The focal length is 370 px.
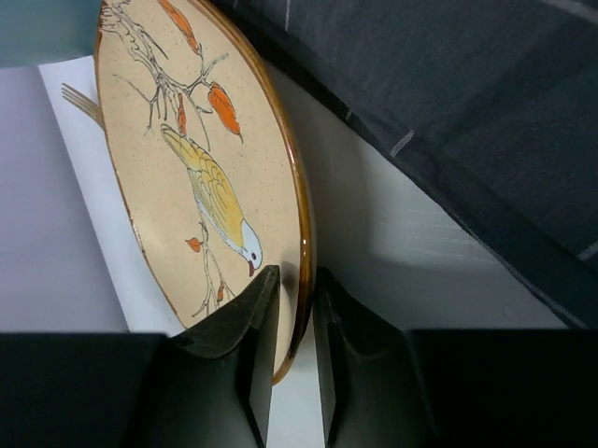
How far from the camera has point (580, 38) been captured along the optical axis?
61 millimetres

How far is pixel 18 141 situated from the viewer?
0.543 meters

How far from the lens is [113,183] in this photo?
0.376m

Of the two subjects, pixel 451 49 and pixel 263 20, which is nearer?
pixel 451 49

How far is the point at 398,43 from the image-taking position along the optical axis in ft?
0.283

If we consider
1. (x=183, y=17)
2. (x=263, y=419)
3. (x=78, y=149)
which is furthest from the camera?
(x=78, y=149)

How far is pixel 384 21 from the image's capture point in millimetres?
87

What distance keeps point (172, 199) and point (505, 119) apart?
0.637 feet

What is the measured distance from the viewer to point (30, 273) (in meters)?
0.570

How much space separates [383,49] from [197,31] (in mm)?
85

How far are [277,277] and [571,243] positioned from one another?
0.088 m

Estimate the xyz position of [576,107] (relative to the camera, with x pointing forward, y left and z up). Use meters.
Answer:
(0.064, -0.049, 0.020)

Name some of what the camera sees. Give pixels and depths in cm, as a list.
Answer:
- plate (188,168): 19.8 cm

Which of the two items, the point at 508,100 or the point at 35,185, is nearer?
the point at 508,100

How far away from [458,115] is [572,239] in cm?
3.4

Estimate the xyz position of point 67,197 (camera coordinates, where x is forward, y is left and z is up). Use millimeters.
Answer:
(589, 368, 41)

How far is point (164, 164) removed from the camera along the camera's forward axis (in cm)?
22.0

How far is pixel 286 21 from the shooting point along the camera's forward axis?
0.112m
